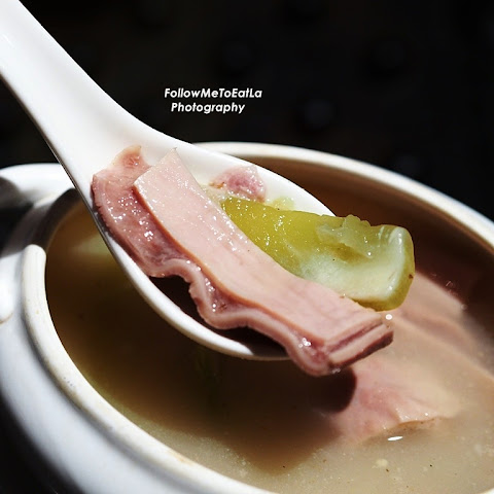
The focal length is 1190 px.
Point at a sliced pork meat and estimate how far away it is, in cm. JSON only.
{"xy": [228, 267], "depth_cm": 23.0}
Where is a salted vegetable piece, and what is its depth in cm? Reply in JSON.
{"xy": [332, 249], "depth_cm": 23.7}
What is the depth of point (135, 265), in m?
0.236
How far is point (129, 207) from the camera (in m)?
0.238
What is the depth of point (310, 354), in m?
0.218
